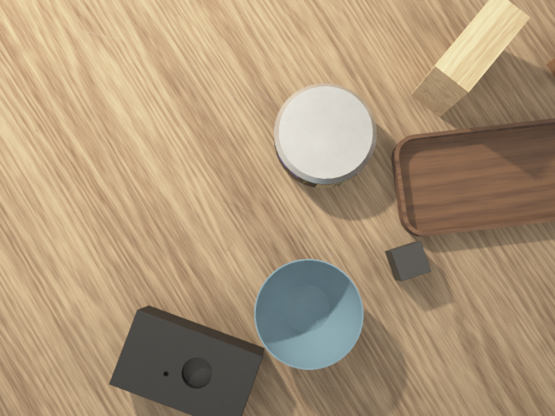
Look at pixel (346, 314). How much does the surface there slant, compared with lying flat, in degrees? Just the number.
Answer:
58
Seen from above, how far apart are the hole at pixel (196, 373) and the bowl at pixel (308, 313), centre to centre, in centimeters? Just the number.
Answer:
9.9
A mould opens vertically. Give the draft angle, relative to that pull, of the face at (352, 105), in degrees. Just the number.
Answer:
90
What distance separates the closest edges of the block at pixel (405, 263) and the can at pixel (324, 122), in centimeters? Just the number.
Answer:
6.8
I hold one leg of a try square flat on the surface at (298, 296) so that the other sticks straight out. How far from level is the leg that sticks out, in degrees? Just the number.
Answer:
90
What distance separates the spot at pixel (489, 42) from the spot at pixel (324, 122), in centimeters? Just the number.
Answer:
13.7
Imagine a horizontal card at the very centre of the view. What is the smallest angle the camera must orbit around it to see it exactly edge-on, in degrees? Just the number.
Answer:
85
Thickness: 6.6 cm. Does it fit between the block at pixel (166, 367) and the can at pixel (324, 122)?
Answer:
Yes
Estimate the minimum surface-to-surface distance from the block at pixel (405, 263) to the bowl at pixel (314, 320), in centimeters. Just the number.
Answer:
4.1
